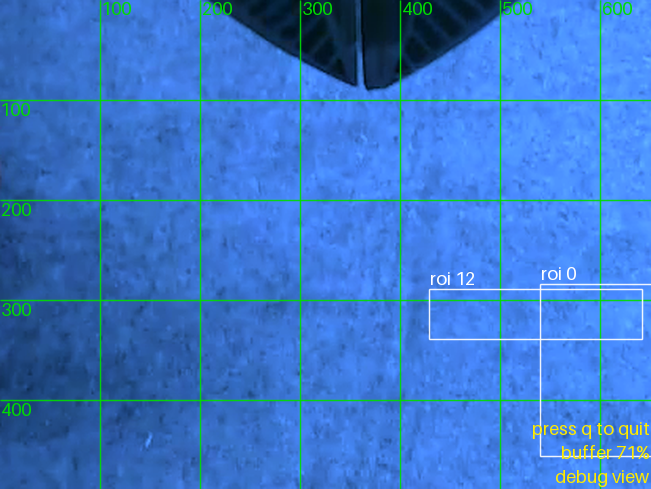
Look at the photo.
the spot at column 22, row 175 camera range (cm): 21
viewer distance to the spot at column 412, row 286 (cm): 21
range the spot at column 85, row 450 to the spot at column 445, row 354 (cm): 10
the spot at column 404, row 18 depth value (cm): 11
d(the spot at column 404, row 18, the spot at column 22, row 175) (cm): 14
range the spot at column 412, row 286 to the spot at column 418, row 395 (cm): 3
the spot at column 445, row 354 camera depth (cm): 21
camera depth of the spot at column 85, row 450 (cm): 20
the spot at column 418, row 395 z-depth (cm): 21
